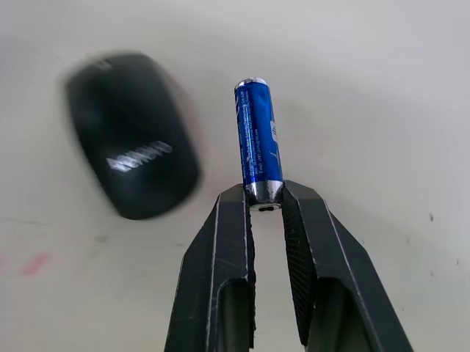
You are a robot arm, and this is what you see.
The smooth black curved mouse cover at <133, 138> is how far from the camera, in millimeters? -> around 144 millimeters
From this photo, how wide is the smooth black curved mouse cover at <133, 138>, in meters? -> around 0.051 meters
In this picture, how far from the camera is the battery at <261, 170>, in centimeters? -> around 9.6 centimeters
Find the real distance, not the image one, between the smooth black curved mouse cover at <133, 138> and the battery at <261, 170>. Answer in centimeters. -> around 7.8 centimeters
